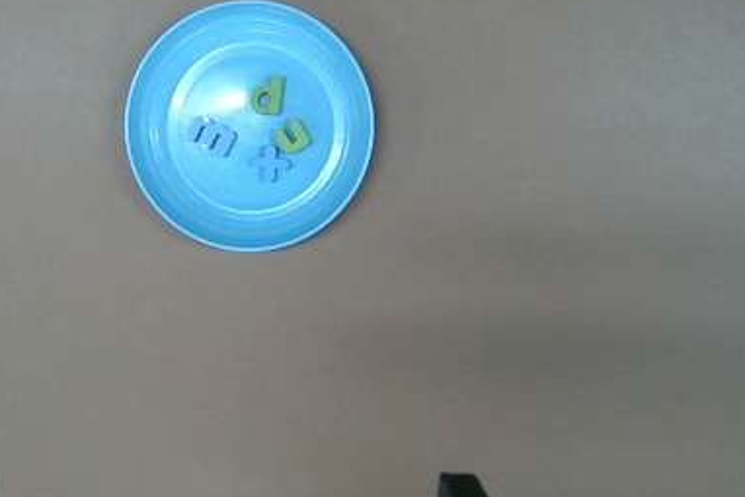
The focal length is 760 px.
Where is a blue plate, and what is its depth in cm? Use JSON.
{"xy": [248, 106], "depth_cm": 61.7}
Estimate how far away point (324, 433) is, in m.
0.652
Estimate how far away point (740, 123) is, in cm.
60.3
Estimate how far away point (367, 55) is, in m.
0.613
